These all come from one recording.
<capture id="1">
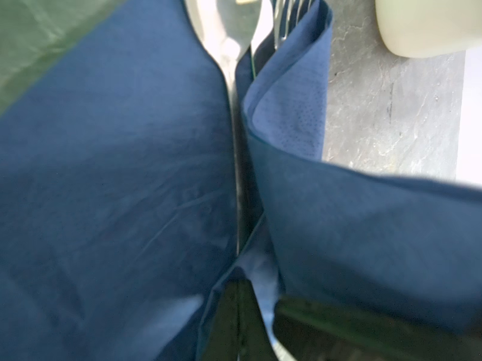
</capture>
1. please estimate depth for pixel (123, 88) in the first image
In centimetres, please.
6.4
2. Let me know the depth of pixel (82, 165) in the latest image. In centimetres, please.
6.0
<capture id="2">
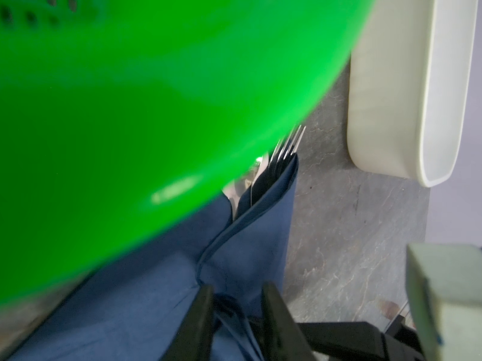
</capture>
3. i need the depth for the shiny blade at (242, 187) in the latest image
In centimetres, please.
14.4
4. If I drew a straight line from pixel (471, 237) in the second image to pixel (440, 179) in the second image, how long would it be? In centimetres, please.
42.0
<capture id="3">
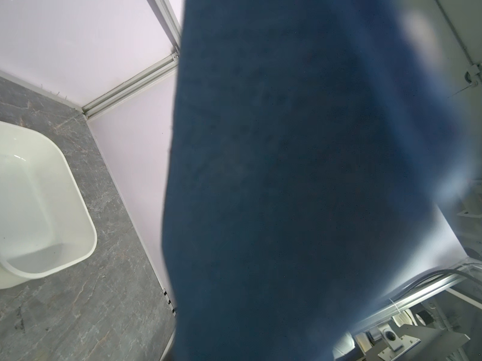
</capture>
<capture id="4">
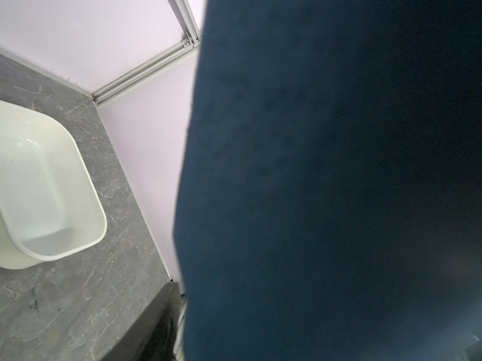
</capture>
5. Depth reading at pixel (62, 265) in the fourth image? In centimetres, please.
34.7
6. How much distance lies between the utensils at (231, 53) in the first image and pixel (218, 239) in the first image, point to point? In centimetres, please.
7.5
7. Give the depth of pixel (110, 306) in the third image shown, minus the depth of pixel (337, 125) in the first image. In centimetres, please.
28.6
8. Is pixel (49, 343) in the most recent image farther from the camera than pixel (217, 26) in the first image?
Yep
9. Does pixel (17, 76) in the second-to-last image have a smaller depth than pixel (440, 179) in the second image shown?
Nope
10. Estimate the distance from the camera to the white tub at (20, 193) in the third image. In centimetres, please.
35.4
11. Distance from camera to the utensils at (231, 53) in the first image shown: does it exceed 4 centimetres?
Yep
